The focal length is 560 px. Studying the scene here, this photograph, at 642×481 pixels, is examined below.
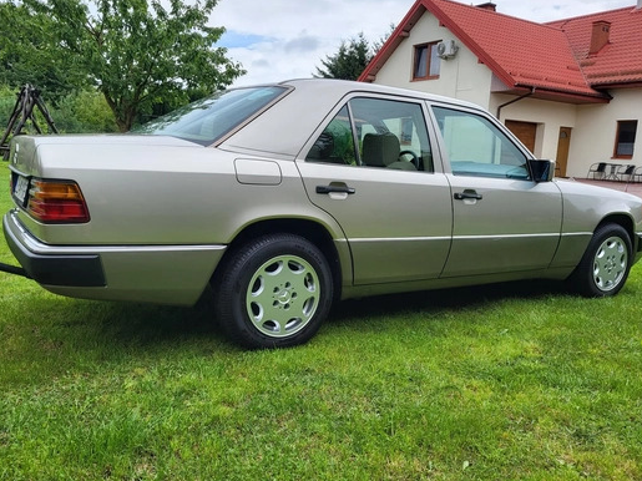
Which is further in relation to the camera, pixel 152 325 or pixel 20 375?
pixel 152 325

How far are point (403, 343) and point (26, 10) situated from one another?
2094cm

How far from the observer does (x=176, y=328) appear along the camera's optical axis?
3.54m

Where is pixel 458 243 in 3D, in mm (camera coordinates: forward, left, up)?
(3801, -936, -21)

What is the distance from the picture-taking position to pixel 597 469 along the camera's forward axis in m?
2.23

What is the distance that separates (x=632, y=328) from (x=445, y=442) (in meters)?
2.32

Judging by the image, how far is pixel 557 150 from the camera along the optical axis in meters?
19.8

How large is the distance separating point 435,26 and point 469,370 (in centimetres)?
1918

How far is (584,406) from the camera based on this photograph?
8.86 feet

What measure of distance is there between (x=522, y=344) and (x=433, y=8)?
18161mm

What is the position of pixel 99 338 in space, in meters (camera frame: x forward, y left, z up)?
(3.28, 1.31, -0.58)

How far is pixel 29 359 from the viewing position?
2936 millimetres

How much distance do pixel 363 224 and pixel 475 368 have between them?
3.41 feet

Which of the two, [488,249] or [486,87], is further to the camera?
[486,87]

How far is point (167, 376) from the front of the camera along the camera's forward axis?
112 inches

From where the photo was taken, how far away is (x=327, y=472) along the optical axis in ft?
6.87

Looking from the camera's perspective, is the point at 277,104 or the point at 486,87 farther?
the point at 486,87

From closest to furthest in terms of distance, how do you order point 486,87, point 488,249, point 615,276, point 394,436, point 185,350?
point 394,436 < point 185,350 < point 488,249 < point 615,276 < point 486,87

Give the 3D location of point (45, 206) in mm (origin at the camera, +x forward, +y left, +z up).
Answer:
(2596, 1293, 161)

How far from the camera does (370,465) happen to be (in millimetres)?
2155

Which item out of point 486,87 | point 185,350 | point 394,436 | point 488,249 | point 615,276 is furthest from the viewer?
point 486,87

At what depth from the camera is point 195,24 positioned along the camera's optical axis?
66.4 feet

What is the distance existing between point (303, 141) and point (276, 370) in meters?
1.30
